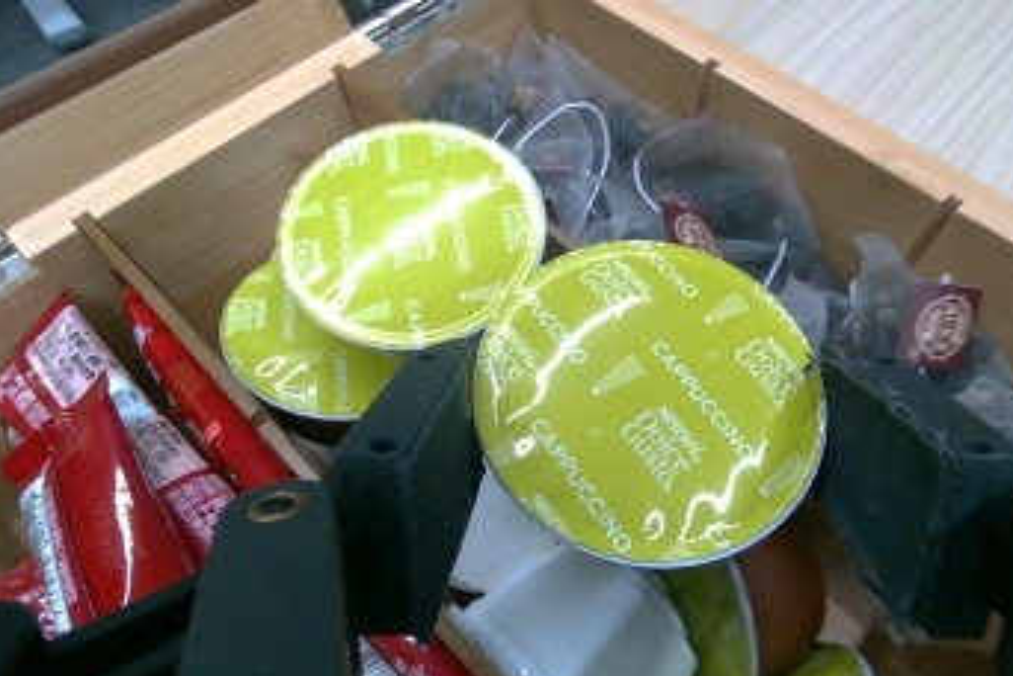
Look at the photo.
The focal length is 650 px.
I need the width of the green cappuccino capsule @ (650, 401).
4.7 centimetres
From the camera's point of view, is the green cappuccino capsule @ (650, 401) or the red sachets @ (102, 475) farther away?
the red sachets
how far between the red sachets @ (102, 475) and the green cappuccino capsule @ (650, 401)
9.4 centimetres
